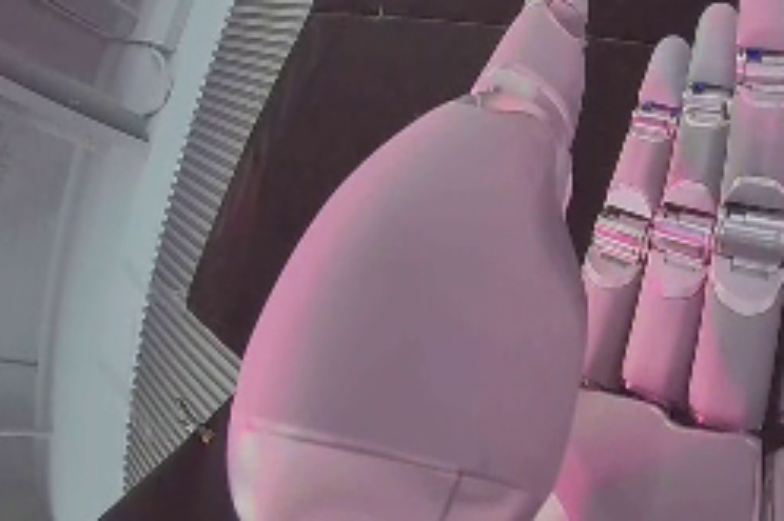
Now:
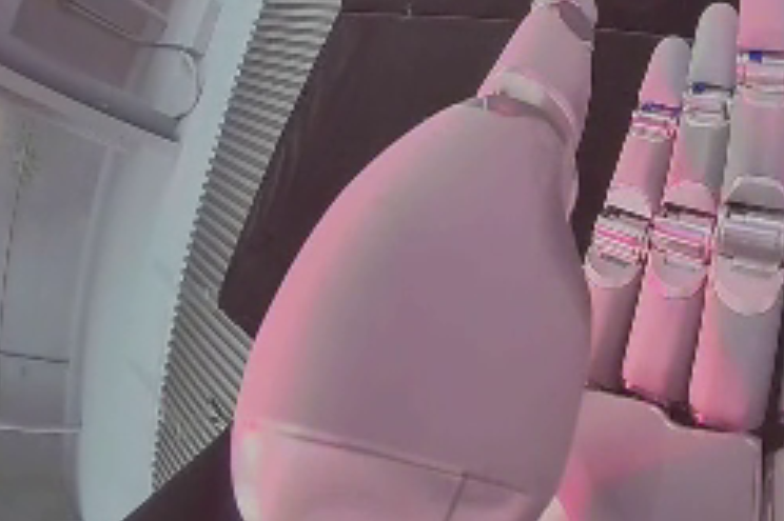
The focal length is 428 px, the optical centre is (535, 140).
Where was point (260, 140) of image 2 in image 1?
[230, 140]
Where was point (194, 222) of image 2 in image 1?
[163, 222]
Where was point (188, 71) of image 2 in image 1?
[158, 68]
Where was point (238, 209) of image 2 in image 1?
[207, 209]
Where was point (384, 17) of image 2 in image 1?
[355, 17]
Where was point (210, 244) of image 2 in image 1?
[178, 245]
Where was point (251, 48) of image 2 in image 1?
[222, 47]
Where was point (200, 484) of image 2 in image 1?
[172, 487]
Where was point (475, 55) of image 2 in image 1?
[448, 56]
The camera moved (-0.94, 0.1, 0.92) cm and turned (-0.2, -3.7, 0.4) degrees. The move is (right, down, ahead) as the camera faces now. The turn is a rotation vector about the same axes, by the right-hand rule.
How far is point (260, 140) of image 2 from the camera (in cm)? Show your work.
Match in image 1: (230, 140)
Lens distortion: too large to triangulate
Depth ≈ 121.8 cm
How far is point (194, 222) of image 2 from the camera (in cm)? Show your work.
Match in image 1: (163, 222)
Lens distortion: too large to triangulate
Depth ≈ 128.0 cm
